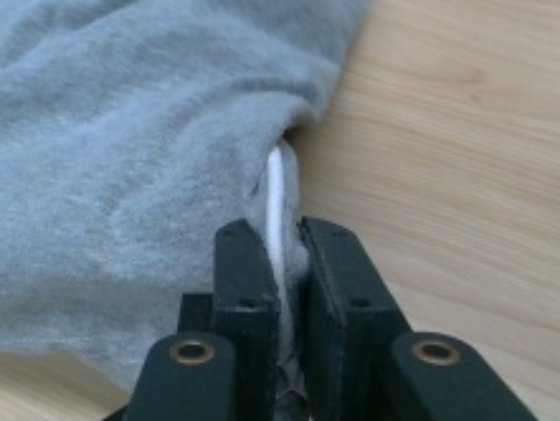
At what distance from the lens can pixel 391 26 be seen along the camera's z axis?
25.4cm

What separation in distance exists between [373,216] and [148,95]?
91mm

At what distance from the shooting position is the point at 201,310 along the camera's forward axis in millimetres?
88

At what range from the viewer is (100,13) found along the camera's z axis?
0.747 feet

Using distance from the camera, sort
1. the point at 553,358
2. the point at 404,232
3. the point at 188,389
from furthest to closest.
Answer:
the point at 404,232 > the point at 553,358 > the point at 188,389

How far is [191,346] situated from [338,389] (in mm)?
22

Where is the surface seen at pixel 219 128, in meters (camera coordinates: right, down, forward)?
(-0.018, -0.024, 0.164)

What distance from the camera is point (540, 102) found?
0.768 ft

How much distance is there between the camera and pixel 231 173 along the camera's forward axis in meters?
0.140

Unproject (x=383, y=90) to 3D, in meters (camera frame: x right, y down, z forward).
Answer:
(0.043, -0.050, 0.235)

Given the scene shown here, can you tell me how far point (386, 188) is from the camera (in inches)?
8.28

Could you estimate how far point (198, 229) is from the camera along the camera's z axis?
129 mm

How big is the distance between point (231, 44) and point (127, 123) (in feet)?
0.183

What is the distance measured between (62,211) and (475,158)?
0.503 feet

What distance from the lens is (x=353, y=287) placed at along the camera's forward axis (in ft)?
0.277

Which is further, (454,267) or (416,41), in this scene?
(416,41)

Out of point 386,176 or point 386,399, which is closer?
point 386,399

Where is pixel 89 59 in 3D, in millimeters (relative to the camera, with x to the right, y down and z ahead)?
(-69, -55, 196)

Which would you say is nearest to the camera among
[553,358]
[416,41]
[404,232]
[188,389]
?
[188,389]

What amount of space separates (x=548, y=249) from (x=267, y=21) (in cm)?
13.4

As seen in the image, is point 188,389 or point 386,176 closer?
point 188,389

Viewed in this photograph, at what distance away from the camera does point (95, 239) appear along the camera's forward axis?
5.36 inches
